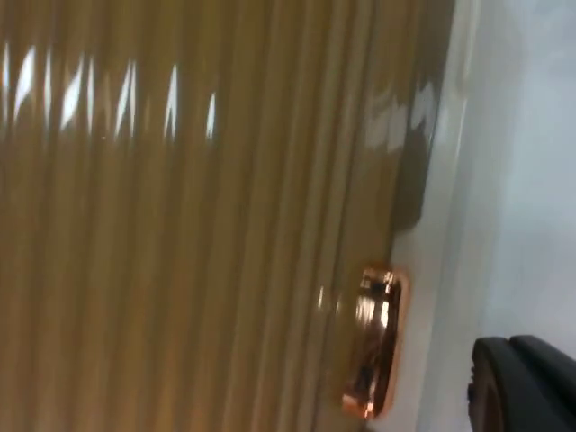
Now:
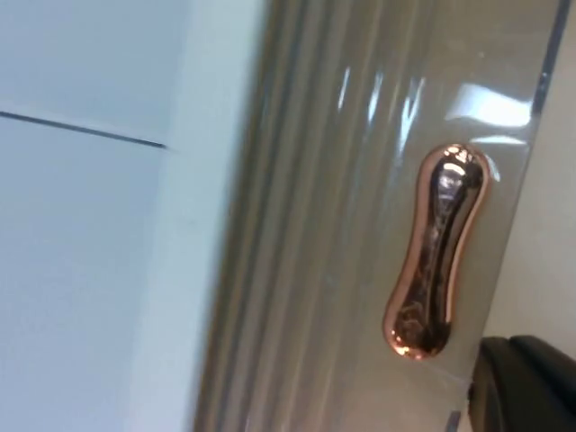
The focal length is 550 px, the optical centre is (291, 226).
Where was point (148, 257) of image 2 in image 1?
out of view
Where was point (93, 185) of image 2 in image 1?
out of view
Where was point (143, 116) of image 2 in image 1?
out of view
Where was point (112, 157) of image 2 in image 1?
out of view
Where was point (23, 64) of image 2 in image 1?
out of view
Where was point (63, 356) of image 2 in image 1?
out of view
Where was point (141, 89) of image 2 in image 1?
out of view
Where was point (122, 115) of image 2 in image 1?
out of view
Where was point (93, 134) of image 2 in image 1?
out of view
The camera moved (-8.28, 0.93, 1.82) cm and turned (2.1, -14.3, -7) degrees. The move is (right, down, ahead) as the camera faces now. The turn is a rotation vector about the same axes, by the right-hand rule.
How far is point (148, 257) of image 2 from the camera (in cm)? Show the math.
In image 1: out of view, so can't triangulate
Estimated depth ≈ 44.3 cm
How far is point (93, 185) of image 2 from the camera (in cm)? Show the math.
In image 1: out of view, so can't triangulate
Estimated depth ≈ 40.0 cm
